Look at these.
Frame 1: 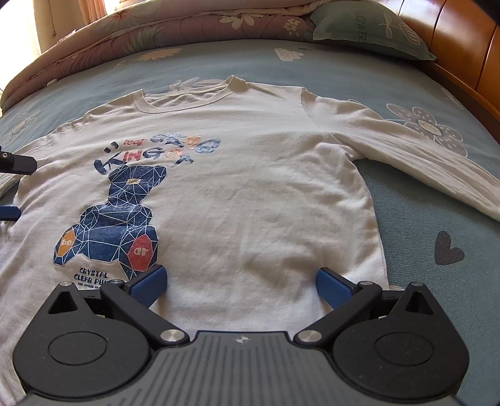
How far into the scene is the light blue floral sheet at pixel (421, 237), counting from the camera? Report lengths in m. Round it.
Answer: 0.15 meters
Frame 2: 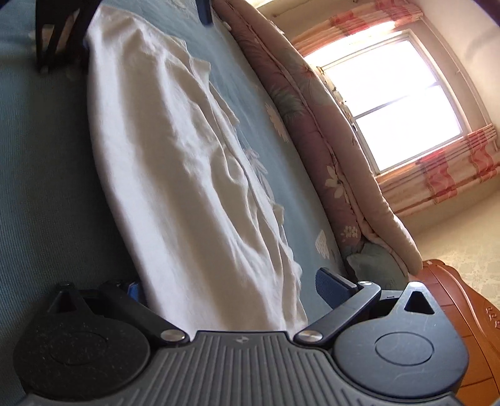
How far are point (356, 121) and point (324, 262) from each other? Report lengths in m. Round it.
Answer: 2.23 meters
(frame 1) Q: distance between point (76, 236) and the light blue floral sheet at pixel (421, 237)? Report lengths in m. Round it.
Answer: 0.30 meters
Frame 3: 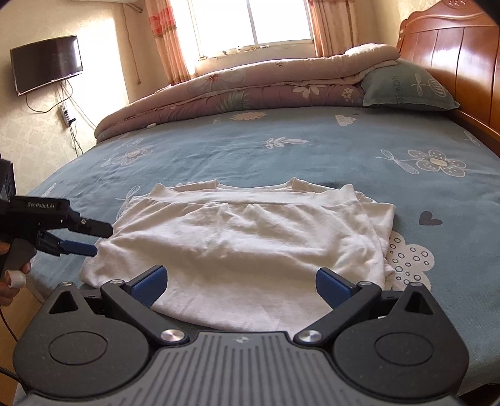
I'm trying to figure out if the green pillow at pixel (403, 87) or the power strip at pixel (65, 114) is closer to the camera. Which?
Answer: The green pillow
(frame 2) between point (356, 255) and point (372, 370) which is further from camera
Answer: Point (356, 255)
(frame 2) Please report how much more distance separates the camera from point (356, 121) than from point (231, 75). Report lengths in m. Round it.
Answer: 1.65 meters
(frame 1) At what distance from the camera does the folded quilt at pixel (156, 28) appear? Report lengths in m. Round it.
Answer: 0.60 meters
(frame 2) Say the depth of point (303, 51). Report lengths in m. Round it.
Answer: 1.95 meters
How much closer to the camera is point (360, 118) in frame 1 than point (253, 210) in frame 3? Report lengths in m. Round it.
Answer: 0.08 meters
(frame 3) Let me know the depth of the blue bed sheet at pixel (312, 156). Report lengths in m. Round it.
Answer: 0.49 meters
